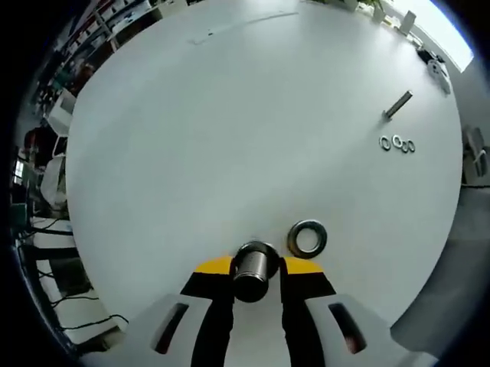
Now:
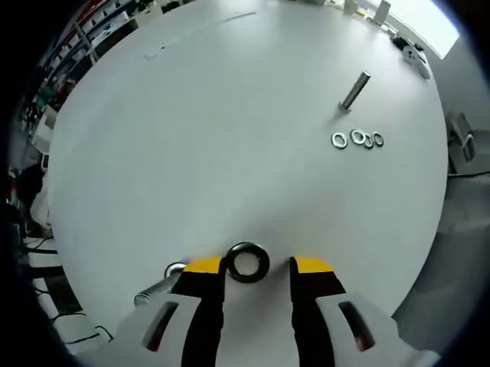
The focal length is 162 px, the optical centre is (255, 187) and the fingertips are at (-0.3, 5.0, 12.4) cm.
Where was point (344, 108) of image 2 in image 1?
[388, 117]
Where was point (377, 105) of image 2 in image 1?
[409, 115]
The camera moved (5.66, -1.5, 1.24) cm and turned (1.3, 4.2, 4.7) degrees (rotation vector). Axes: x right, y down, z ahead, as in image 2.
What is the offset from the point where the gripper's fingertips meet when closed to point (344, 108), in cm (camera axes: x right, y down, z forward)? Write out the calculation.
Same point in image 1: (388, 117)
Lens distortion: too large to triangulate
Estimated depth ~ 15.7 cm
Right of the camera ~ 10.8 cm
Down from the camera ~ -9.4 cm
Offset = (right, down, depth) - fingertips = (10.8, -9.4, 15.7) - (-0.3, 5.0, 12.4) = (11.1, -14.4, 3.3) cm
Between the fingers? no
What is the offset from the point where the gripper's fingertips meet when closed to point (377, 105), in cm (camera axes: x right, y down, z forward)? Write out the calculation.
Same point in image 1: (409, 115)
Lens distortion: too large to triangulate
Estimated depth ~ 16.2 cm
Right of the camera ~ 17.7 cm
Down from the camera ~ -11.9 cm
Offset = (right, down, depth) - fingertips = (17.7, -11.9, 16.2) - (-0.3, 5.0, 12.4) = (18.0, -16.9, 3.8) cm
Between the fingers? no
